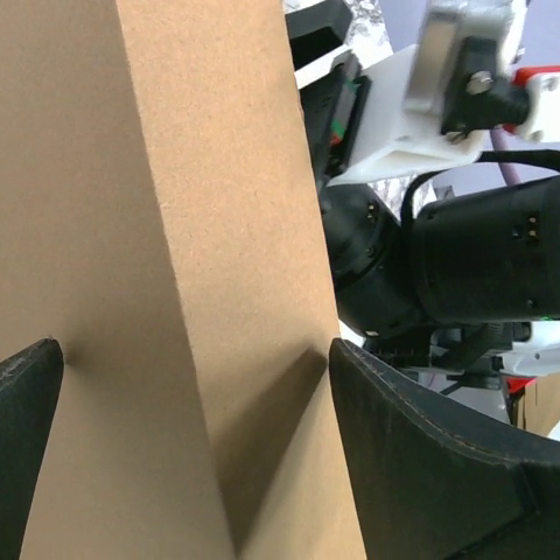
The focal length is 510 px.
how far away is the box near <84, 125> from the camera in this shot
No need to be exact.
0.12 m

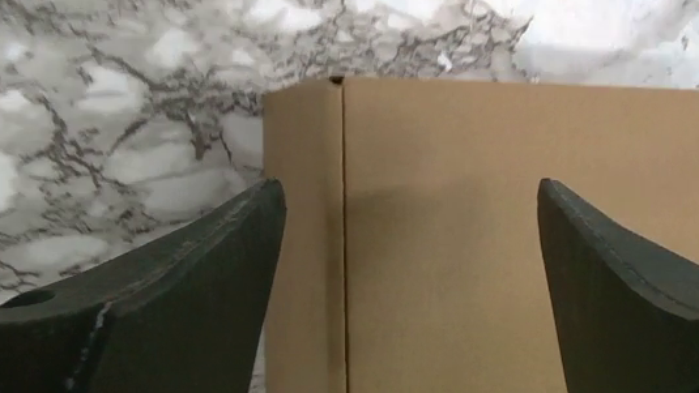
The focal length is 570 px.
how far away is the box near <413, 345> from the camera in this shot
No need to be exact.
0.17 m

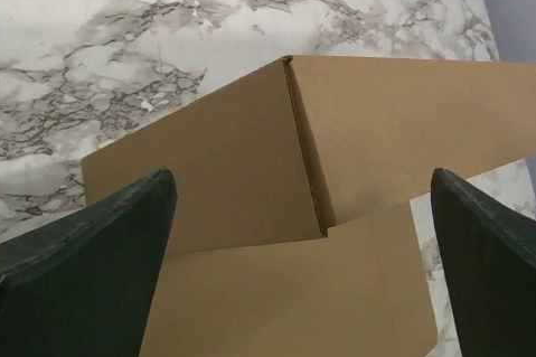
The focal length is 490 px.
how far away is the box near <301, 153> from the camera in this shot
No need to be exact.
0.16 m

